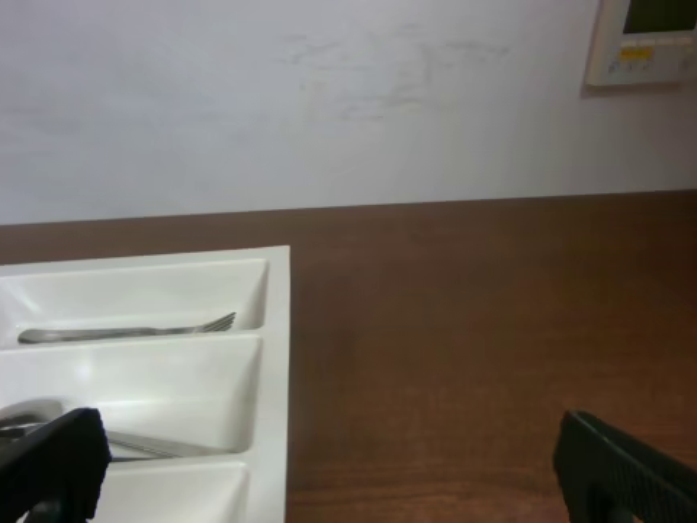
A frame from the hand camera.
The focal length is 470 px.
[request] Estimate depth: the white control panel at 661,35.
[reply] Roughly 54.5 centimeters.
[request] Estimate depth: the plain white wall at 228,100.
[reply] Roughly 55.1 centimeters.
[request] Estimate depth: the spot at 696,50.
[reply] Roughly 55.8 centimeters.
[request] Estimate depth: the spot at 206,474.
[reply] Roughly 22.9 centimeters.
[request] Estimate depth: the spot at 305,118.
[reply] Roughly 56.8 centimeters.
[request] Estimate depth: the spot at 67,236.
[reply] Roughly 56.8 centimeters.
